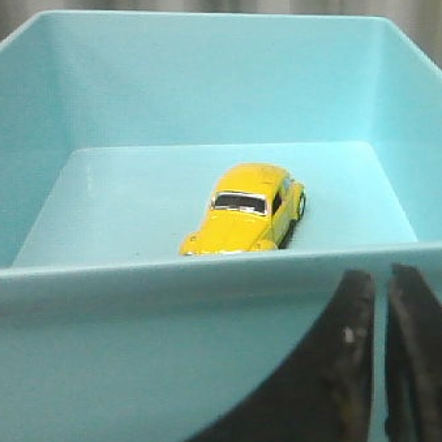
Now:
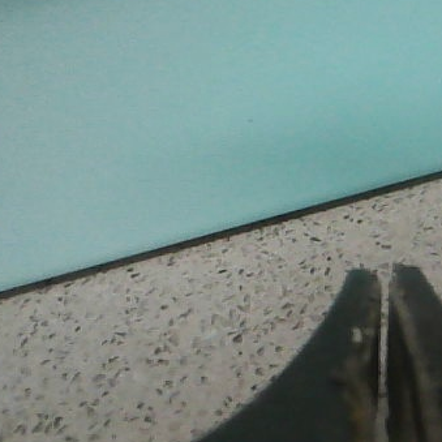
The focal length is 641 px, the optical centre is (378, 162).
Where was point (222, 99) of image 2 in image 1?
[203, 403]
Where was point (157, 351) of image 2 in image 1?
out of view
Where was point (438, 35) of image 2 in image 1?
hidden
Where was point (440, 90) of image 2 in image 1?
hidden
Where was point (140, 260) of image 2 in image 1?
out of view
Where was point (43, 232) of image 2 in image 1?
out of view
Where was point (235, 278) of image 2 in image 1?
out of view
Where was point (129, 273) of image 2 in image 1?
out of view
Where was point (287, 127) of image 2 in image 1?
hidden
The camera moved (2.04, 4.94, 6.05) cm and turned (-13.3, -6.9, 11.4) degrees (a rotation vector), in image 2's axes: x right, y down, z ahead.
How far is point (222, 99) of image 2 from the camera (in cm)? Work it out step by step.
Same point in image 1: (203, 403)
Lens distortion: small
Without the rotation = (203, 403) rotated by (13.3, 6.9, -11.4) degrees = (324, 261)
Parallax in y = 261 - 99 = 162 px
Pixels from centre = 261 - 162 = 99 px
Depth = (focal length × move down - pixels from centre × move ahead) / parallax = (641 × 4.94 - 99 × 6.05) / 162 = (3166.54 - 598.95) / 162 = 2567.59 / 162 = 15.8 cm
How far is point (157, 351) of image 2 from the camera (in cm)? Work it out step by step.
Same point in image 1: out of view, so can't triangulate
Depth ≈ 16.5 cm
